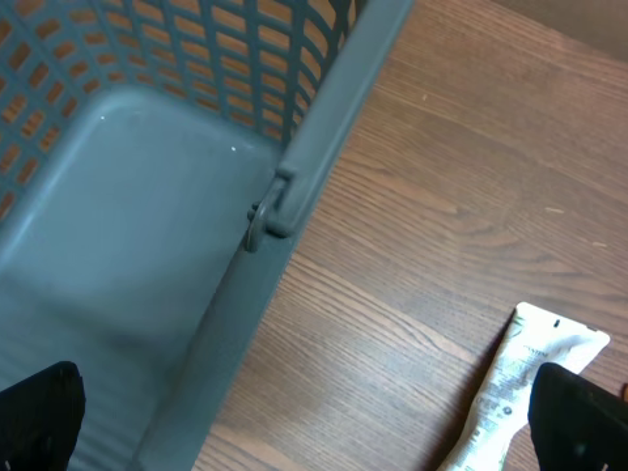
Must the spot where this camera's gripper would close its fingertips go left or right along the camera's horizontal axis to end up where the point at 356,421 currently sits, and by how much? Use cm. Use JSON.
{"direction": "right", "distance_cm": 4.1}

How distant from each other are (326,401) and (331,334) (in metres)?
0.059

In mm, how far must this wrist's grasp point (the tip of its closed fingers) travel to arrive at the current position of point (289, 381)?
308

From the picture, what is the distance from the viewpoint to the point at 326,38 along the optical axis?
25.4cm

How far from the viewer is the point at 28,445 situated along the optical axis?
7.5 centimetres

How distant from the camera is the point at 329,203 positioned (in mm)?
432

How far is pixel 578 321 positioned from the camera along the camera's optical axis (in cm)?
41.0

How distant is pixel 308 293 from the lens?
407mm

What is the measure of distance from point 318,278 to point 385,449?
163mm

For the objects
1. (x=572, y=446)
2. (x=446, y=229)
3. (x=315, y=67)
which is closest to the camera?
(x=572, y=446)

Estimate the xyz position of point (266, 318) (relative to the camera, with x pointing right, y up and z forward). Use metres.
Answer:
(-0.045, -0.078, 0.399)

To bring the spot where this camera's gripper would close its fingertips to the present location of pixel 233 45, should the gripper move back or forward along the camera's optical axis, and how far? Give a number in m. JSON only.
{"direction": "forward", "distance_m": 0.220}

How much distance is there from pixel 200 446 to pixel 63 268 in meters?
0.324

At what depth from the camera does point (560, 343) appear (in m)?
0.366

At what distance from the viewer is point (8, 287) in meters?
0.371

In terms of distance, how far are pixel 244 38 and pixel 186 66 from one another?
3.32 inches

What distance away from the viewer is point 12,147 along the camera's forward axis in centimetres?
35.2

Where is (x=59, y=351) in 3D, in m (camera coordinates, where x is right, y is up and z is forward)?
(-0.221, -0.101, 0.360)

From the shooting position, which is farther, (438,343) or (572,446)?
(438,343)

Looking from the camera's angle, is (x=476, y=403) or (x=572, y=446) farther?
(x=476, y=403)

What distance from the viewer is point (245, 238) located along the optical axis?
0.444 ft

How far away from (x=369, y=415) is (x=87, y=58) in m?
0.408

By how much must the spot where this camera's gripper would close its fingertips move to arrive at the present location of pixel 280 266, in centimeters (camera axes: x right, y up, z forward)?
(-0.7, 2.4, 4.2)

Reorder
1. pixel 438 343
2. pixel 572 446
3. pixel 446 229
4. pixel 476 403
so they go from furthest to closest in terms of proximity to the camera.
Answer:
pixel 446 229 → pixel 438 343 → pixel 476 403 → pixel 572 446

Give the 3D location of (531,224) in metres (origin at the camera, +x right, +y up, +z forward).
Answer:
(0.220, 0.011, 0.434)

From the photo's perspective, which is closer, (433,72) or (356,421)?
(356,421)

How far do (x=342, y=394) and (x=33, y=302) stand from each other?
28.9 centimetres
